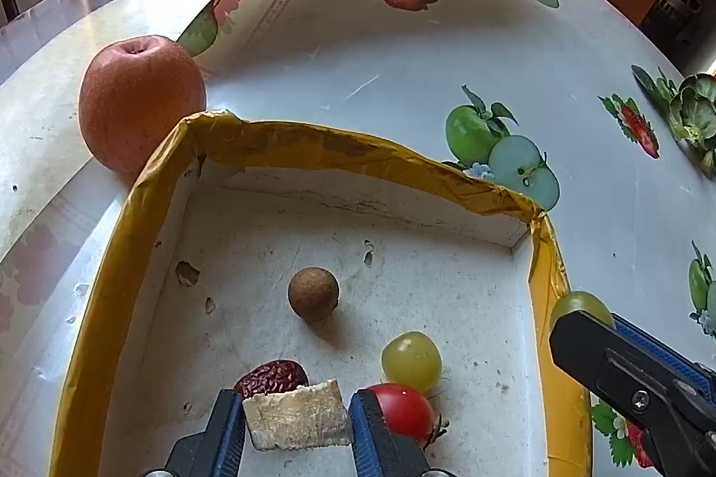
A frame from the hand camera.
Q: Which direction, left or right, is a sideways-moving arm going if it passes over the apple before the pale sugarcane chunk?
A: right
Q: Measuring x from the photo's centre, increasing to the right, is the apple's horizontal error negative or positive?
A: negative
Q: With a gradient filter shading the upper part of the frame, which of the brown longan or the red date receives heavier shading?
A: the brown longan
